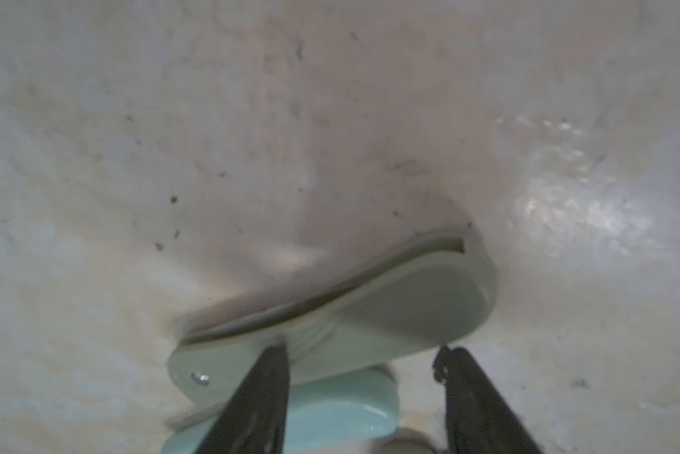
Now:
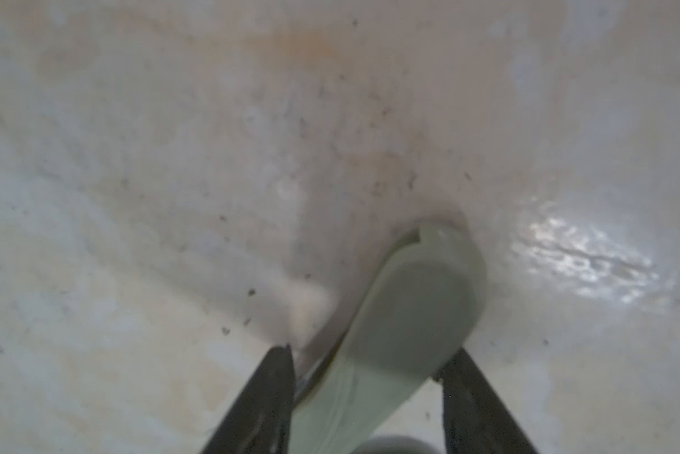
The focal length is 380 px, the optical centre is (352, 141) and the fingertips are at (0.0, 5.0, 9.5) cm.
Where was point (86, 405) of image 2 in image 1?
[52, 343]
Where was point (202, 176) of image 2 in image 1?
[101, 71]
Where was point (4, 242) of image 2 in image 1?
out of view
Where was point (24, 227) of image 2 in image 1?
out of view
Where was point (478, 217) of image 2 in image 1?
[375, 84]
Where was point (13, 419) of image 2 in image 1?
out of view
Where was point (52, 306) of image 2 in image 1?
out of view
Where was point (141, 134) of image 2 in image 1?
[35, 31]
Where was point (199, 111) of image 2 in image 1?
out of view
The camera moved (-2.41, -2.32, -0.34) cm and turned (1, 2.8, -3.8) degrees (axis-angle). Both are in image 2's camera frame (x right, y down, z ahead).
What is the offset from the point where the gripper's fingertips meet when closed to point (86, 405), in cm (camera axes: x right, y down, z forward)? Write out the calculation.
In image 1: (52, 343)
Lens distortion: small
Without the rotation = (52, 343) rotated by (-1, -2.8, 3.8) degrees = (4, 338)
Shift in x = 4 - 86 = -82 px
Pixels from centre = 4 - 352 = -348 px
Depth = (focal length * move right - pixels from centre * move ahead) / shift = (380 * (-2.41) - (-348) * (-0.34)) / (-82) = (-915.8 - 118.32) / (-82) = -1034.12 / (-82) = 12.6 cm
Right of the camera ≈ -8.9 cm
Down from the camera ≈ 8.2 cm
Offset = (right, down, depth) - fingertips = (-8.9, 8.2, 12.6) - (0.0, 5.0, 9.5) = (-8.9, 3.2, 3.1) cm
Would closing now pinch that exact spot? no
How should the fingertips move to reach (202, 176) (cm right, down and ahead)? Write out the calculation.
In image 1: (101, 71)
Lens distortion: small
Without the rotation = (101, 71) rotated by (-1, -2.8, 3.8) degrees = (80, 58)
Shift in x = 80 - 202 = -122 px
Pixels from centre = 80 - 352 = -272 px
Depth = (focal length * move right - pixels from centre * move ahead) / shift = (380 * (-2.41) - (-272) * (-0.34)) / (-122) = (-915.8 - 92.48) / (-122) = -1008.28 / (-122) = 8.3 cm
Right of the camera = (x - centre x) * depth / focal length = (202 - 352) * 8.3 / 380 = -3.3 cm
Down from the camera = (y - centre y) * depth / focal length = (176 - 141) * 8.3 / 380 = 0.8 cm
Offset = (right, down, depth) - fingertips = (-3.3, 0.8, 8.3) - (0.0, 5.0, 9.5) = (-3.3, -4.2, -1.2) cm
Would closing now pinch that exact spot? no
